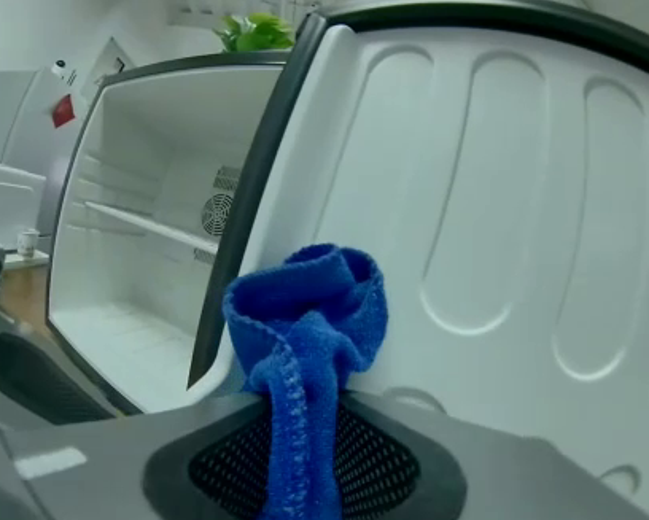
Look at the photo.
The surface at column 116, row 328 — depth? The surface at column 116, row 328 sits about 34.3 cm away.
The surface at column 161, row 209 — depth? The surface at column 161, row 209 sits about 46.2 cm away.
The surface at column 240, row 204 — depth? The surface at column 240, row 204 sits about 14.0 cm away.
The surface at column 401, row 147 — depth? The surface at column 401, row 147 sits about 11.6 cm away.
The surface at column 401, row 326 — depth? The surface at column 401, row 326 sits about 10.7 cm away.
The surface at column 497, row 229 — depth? The surface at column 497, row 229 sits about 9.4 cm away.
